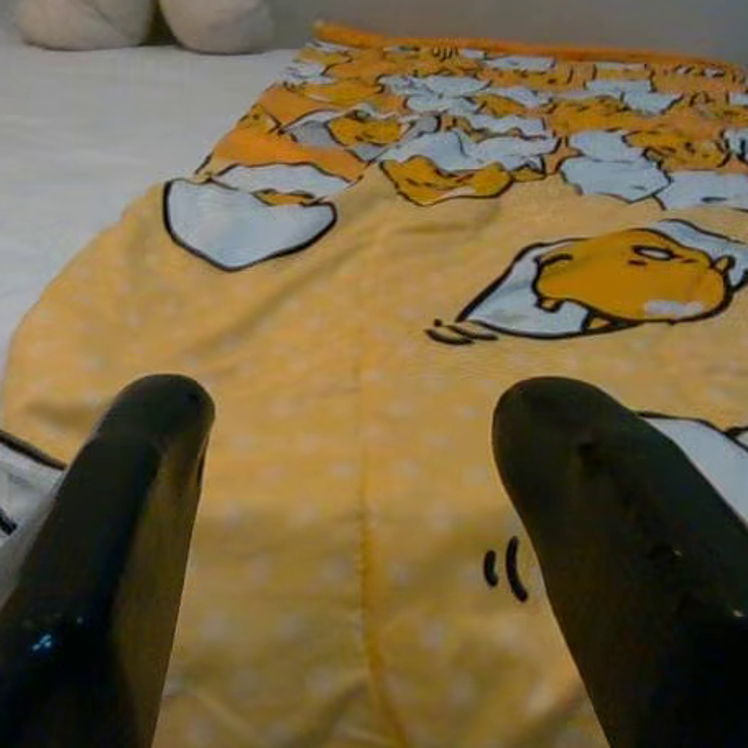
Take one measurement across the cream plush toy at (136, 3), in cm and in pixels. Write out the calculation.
Real size ≈ 44.6 cm
Opposite edges: (20, 0), (267, 8)
Size in the image = √((267 - 20)² + (8 - 0)²) = 247 px
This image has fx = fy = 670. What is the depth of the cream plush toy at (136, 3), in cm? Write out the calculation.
Depth = focal length · real size / size in the image = 670 · 44.6 / 247 = 121.0 cm
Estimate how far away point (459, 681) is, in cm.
25.7
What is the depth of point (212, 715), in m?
0.266
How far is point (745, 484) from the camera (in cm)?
29.5
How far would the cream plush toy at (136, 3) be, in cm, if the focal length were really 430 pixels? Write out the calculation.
Depth = focal length · real size / size in the image = 430 · 44.6 / 247 = 77.6 cm
